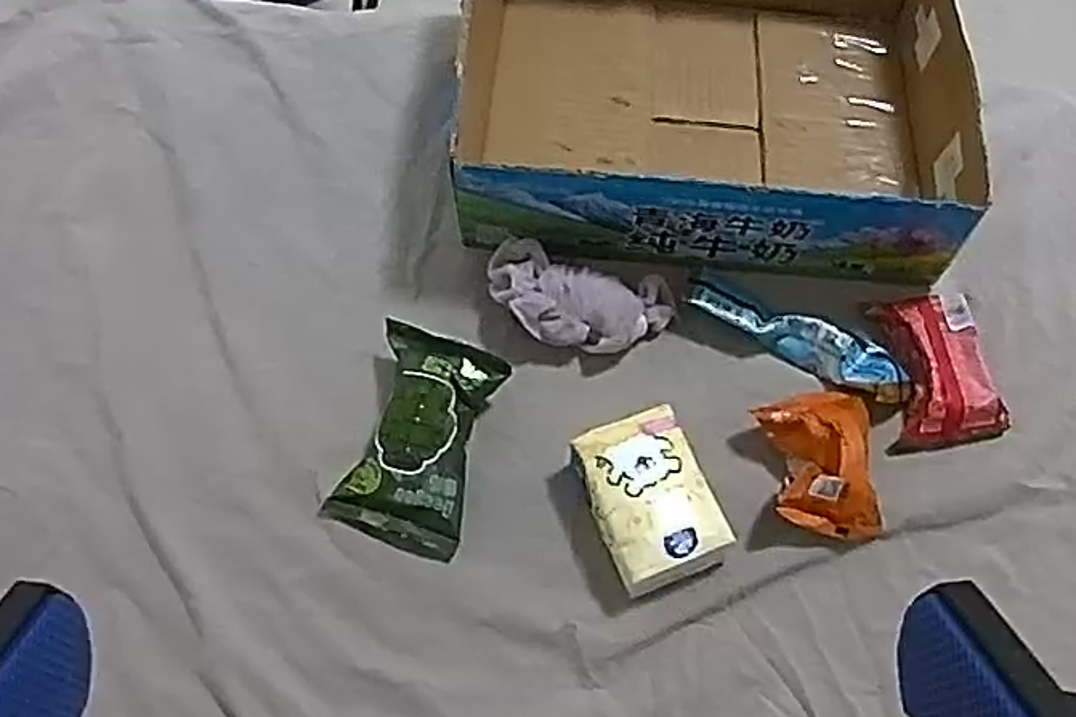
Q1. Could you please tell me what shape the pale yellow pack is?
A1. The pale yellow pack is a rectangular block.

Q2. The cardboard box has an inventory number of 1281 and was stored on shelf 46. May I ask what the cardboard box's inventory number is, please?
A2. Inventory number 1281.

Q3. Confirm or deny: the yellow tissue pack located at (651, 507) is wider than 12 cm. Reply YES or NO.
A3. NO

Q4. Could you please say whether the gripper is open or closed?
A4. The gripper is open, with its two fingers wide apart.

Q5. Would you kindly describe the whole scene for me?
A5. Several colourful packets and a crumpled pale purple item lie on a wrinkled grey cloth. An open cardboard box with a blue printed side stands behind them, and two blue gripper fingers show at the bottom corners.

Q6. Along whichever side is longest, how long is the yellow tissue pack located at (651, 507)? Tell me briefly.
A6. Around 9.3 cm, longest side.

